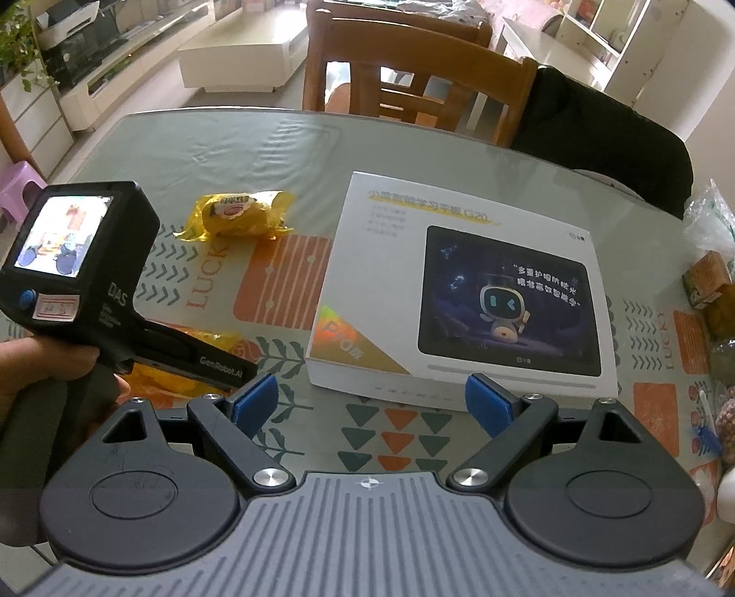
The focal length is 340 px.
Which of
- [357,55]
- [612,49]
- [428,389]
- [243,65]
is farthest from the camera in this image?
[243,65]

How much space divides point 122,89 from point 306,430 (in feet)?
8.855

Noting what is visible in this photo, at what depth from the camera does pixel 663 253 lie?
1.381 ft

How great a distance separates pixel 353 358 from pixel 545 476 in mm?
168

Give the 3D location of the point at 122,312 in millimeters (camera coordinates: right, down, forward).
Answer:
(-116, 8, 126)

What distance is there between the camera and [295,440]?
0.250 m

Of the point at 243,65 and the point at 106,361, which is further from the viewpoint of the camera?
the point at 243,65

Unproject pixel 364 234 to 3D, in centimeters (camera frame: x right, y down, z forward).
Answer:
(-0.6, -4.7, 26.2)

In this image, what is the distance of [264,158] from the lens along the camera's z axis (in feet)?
1.288

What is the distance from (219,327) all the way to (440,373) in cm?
19.6

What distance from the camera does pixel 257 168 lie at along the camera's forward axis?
0.383 metres

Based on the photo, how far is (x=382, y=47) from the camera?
49.0 centimetres

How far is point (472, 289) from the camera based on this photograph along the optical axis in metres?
0.250

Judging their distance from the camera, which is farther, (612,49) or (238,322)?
(612,49)

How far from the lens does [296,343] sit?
0.948 ft

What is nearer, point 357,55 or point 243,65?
point 357,55

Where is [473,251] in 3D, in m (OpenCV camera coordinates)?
(0.082, -0.036, 0.267)

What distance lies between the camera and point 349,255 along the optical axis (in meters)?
0.251

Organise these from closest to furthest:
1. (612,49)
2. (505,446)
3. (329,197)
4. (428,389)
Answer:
(505,446) < (428,389) < (329,197) < (612,49)

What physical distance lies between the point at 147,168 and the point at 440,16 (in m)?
2.389

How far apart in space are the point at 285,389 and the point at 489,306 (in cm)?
17.6

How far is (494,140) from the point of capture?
575mm

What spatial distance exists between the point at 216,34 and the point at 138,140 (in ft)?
6.129
